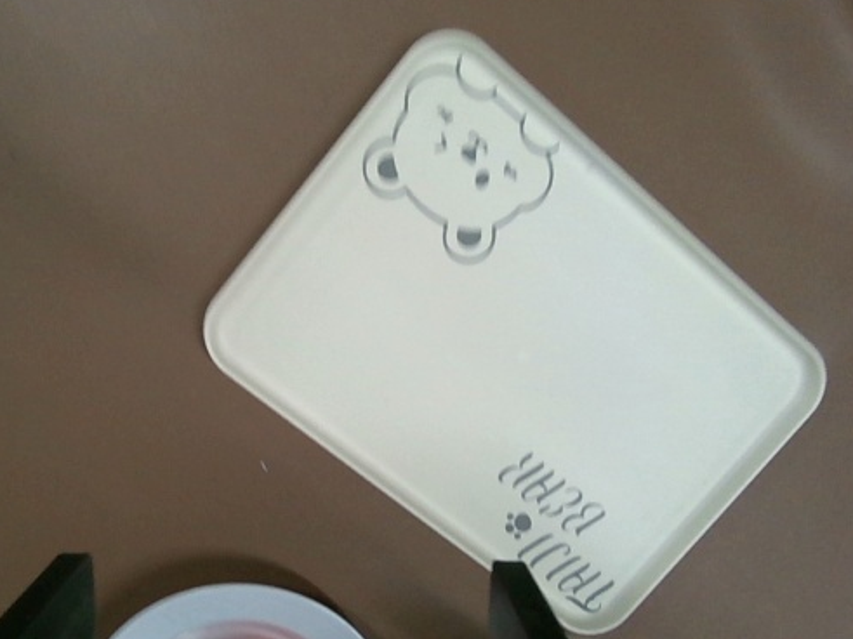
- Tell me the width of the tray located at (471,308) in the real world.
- About 269mm.
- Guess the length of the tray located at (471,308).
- It's 381mm long.
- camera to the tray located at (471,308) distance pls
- Estimated at 455mm.
